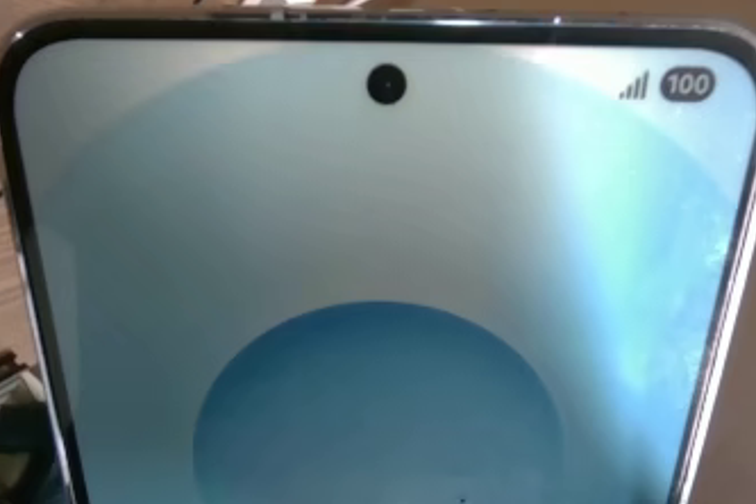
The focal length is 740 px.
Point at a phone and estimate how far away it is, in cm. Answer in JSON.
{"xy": [387, 223], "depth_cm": 7.1}
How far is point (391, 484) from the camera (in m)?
0.083
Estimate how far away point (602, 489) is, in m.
0.085
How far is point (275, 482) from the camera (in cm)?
8.3
